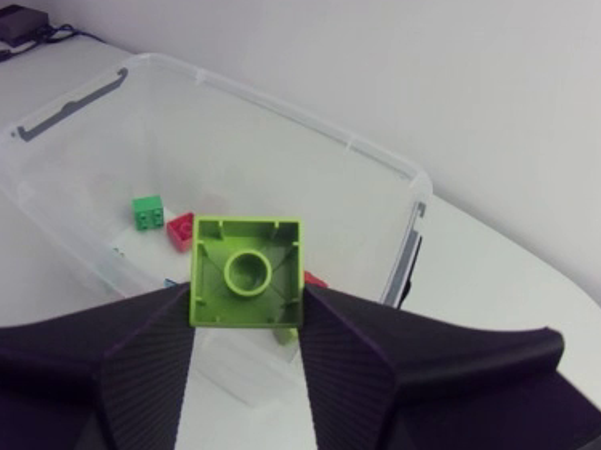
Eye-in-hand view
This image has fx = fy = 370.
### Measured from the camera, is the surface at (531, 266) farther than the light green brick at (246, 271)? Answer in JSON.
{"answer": true}

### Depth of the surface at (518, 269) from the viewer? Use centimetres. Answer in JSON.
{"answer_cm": 47.4}

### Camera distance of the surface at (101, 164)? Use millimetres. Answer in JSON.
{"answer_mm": 301}

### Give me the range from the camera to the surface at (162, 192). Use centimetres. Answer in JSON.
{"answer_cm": 38.9}

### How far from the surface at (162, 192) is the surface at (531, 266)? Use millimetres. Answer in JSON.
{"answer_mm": 536}

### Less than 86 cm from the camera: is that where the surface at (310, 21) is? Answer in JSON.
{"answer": true}

